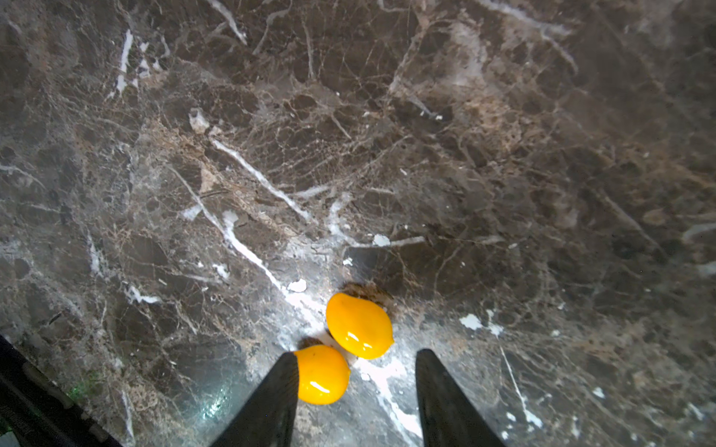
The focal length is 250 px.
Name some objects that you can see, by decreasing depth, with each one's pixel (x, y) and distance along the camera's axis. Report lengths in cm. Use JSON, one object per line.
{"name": "yellow mango", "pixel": [324, 373], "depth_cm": 13.5}
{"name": "yellow mango", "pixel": [361, 327], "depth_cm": 13.0}

